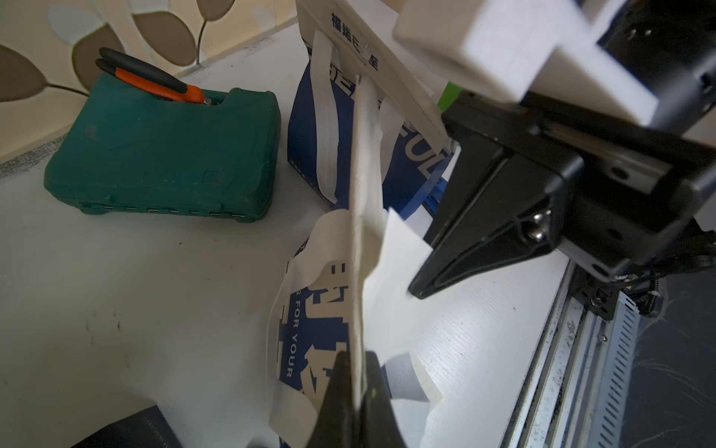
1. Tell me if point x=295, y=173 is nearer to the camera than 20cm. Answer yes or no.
No.
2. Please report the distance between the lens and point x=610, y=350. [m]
About 0.376m.
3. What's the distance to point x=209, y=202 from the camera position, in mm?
About 304mm.
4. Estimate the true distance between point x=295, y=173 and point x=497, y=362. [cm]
About 38.8cm.
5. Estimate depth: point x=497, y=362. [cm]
About 34.1cm.
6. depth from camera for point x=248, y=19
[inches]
About 19.5in.
